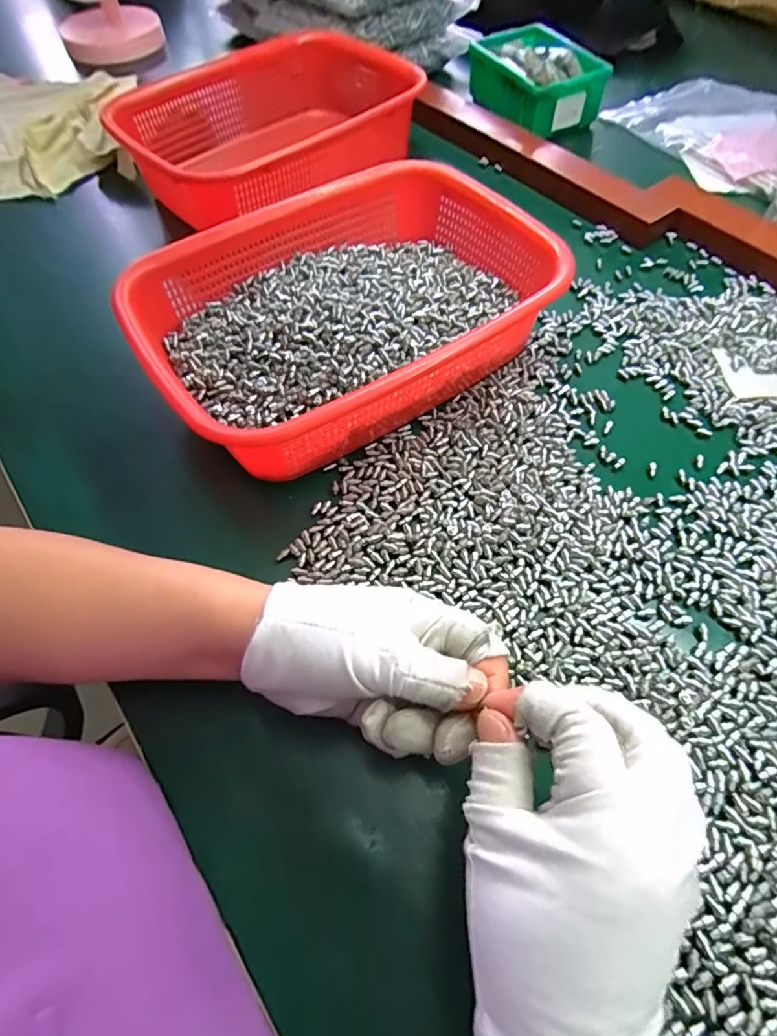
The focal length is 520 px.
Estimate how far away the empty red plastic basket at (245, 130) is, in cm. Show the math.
Edges: (138, 171), (422, 71)
True span ≈ 32.1 cm
Apparent span = sqrt((422 - 138)^2 + (171 - 71)^2) = 301 px
Depth = focal length * true span / apparent span = 520 * 32.1 / 301 = 55.5 cm
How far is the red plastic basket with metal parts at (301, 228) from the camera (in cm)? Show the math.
Edges: (164, 401), (535, 219)
True span ≈ 30.6 cm
Apparent span = sqrt((535 - 164)^2 + (401 - 219)^2) = 413 px
Depth = focal length * true span / apparent span = 520 * 30.6 / 413 = 38.5 cm
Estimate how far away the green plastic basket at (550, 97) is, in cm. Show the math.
Edges: (471, 44), (599, 111)
True span ≈ 16.7 cm
Apparent span = sqrt((599 - 471)^2 + (111 - 44)^2) = 144 px
Depth = focal length * true span / apparent span = 520 * 16.7 / 144 = 60.3 cm
